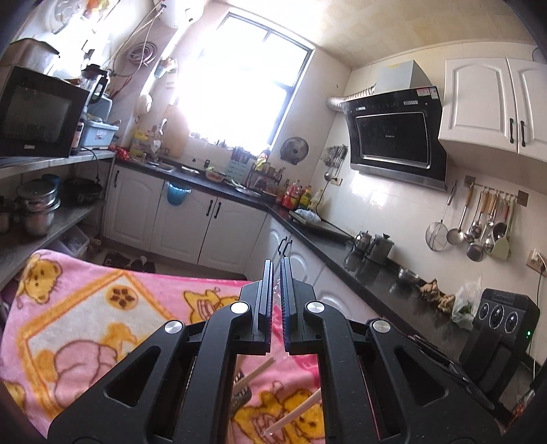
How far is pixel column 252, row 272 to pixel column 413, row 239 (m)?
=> Roughly 1.18 meters.
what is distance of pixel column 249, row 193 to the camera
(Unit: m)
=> Roughly 1.77 meters.
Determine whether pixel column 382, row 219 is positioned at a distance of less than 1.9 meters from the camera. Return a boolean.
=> True
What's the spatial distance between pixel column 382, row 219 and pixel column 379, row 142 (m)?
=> Roughly 0.54 meters.
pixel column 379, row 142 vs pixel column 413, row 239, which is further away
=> Pixel column 379, row 142.
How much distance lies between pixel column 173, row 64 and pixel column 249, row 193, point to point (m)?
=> Roughly 1.42 meters.
